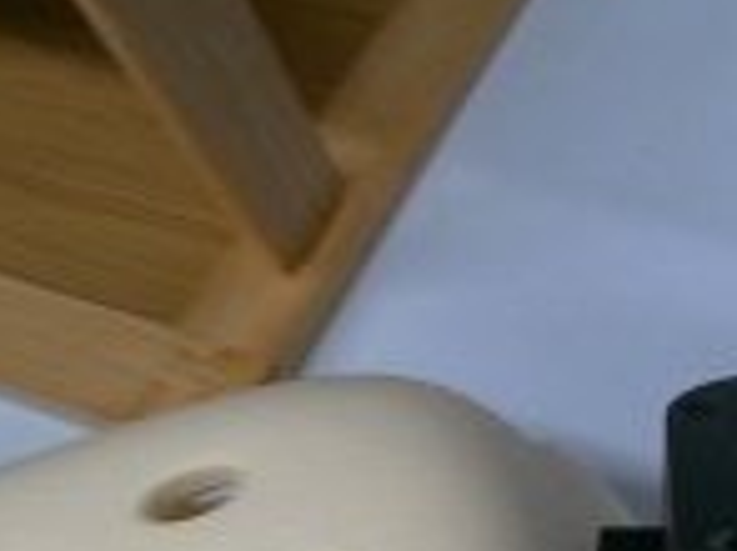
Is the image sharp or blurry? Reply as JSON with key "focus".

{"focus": "blurry"}

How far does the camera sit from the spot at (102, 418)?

About 198 millimeters.

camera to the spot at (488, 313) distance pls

Close to 195 millimeters.

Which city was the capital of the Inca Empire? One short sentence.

Cusco was the capital of the Inca Empire.

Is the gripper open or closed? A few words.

Can't tell from this view

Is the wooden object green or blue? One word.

Brown

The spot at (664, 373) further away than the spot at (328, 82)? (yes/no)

no

